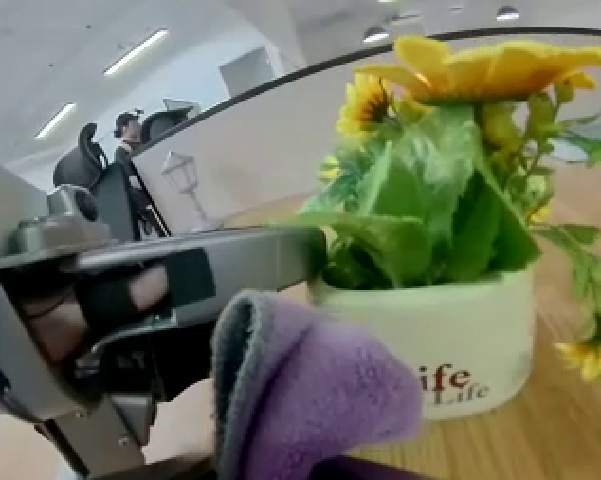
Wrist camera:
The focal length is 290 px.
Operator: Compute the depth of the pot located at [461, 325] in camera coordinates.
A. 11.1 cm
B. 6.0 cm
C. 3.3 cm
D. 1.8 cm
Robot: A
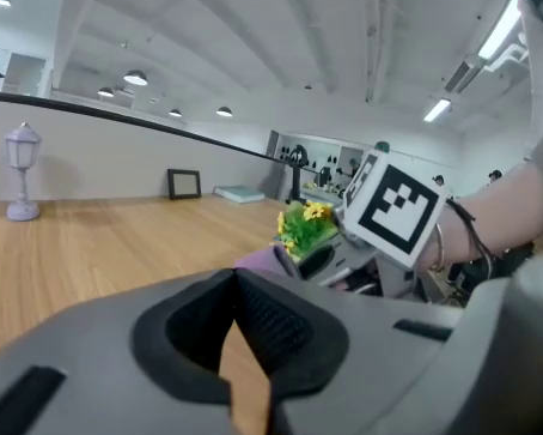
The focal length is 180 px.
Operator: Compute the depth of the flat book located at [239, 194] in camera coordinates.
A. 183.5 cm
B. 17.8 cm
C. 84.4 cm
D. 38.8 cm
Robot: C
